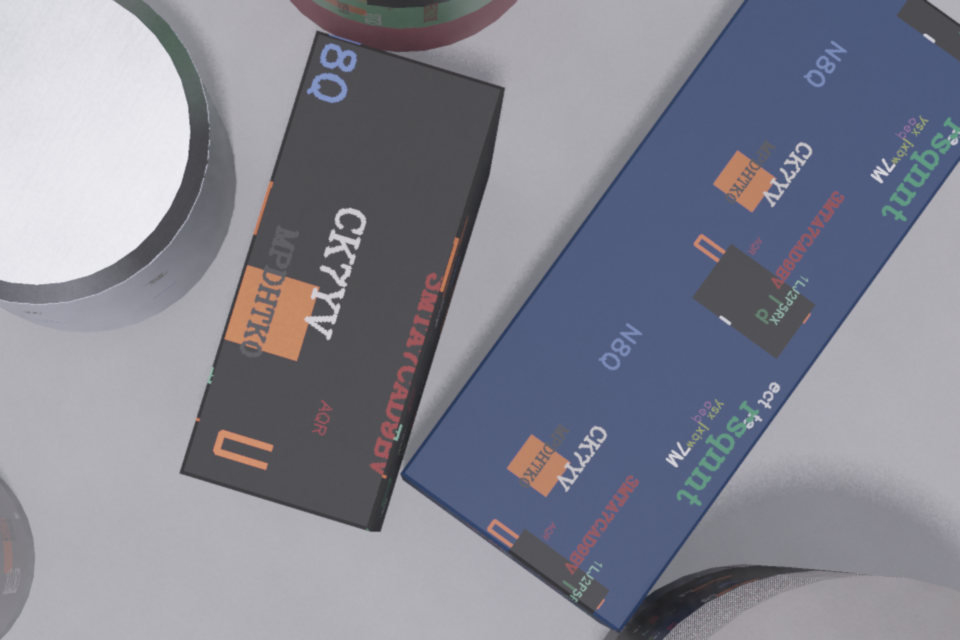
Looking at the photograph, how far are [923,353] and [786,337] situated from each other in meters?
0.100

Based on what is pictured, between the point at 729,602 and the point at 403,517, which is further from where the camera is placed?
the point at 403,517

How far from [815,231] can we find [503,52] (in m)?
0.124

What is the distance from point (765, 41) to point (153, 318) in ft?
0.586

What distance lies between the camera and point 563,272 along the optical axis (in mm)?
743

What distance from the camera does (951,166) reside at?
74.6 centimetres

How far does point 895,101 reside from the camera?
746mm

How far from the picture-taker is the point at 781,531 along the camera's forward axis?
32.66 inches

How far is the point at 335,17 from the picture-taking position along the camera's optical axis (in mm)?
803

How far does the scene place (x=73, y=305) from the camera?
0.735 metres

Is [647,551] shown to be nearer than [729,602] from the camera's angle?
No

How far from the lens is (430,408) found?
0.830 meters

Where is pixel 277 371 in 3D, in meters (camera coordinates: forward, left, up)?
(0.664, 0.040, -0.010)

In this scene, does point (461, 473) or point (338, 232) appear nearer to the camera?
point (338, 232)

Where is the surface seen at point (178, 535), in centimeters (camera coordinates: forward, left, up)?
(82.7, 7.5, -5.3)

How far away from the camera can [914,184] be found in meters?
0.745

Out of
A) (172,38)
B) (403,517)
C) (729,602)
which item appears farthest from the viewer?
(403,517)

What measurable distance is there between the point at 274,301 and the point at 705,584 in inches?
5.28

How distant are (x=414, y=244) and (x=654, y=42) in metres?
0.188

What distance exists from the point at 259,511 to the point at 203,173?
5.08 inches

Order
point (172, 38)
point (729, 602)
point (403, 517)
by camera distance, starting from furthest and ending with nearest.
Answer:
point (403, 517) > point (172, 38) > point (729, 602)

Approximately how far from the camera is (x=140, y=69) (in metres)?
0.724

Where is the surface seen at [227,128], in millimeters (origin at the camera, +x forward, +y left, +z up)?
(834, 63, 48)
